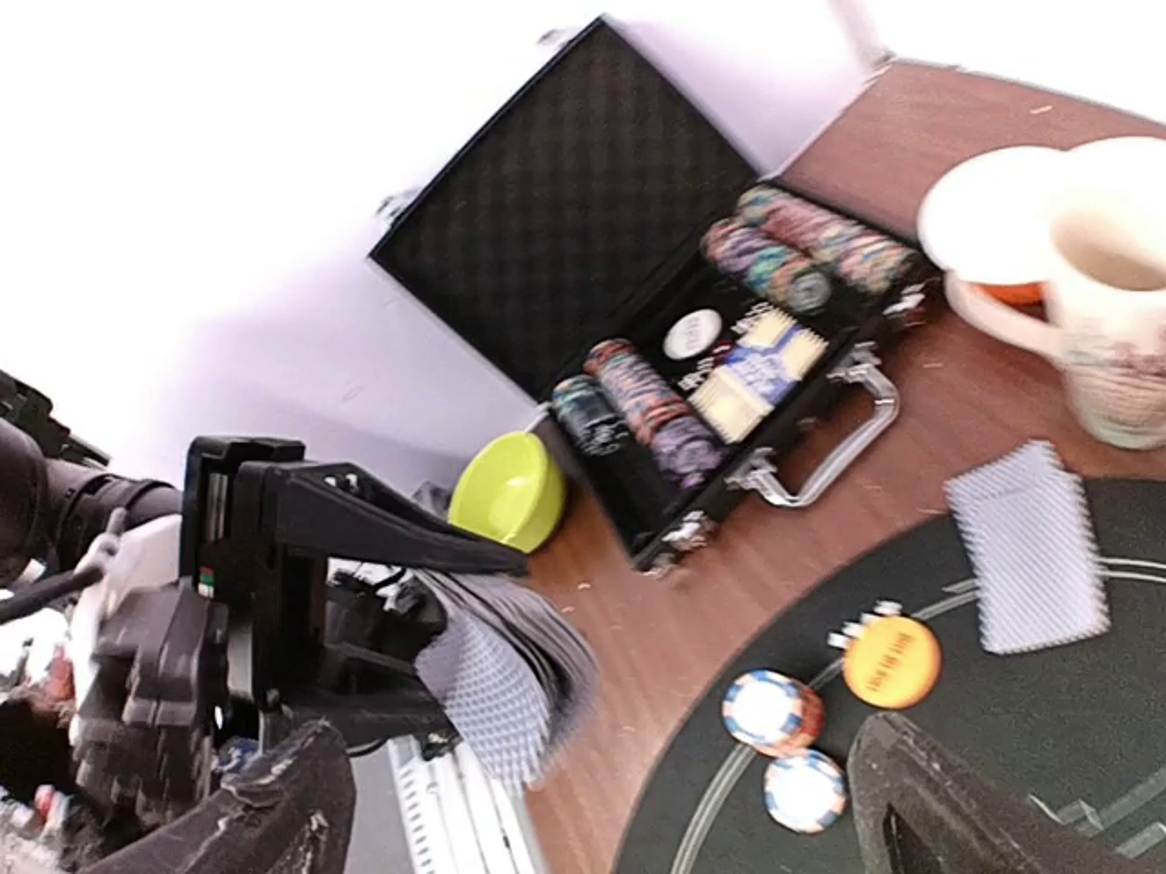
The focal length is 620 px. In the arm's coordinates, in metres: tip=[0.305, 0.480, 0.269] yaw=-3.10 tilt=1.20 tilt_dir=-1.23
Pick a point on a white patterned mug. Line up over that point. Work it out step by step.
White patterned mug: at (1103, 335)
Spot straight below the gripper: (914, 790)
Error right in the image ≈ 0.151 m
Error up in the image ≈ 0.131 m
Image right, in the arm's axes = (cos(yaw), sin(yaw)) = (cos(-3.10), sin(-3.10)) = (-0.999, -0.042)
Image up, in the arm's axes = (-sin(yaw), cos(yaw)) = (0.042, -0.999)
Move = error right * image right + error up * image up = 0.151 * (-0.999, -0.042) + 0.131 * (0.042, -0.999) = (-0.145, -0.137) m
New position = tip + move = (0.305, 0.480) + (-0.145, -0.137) = (0.160, 0.343) m
Distance to move = sqrt((-0.145)^2 + (-0.137)^2) = 0.199 m
Already lined up (within 0.02 m)? 0.199 >= 0.02, so no
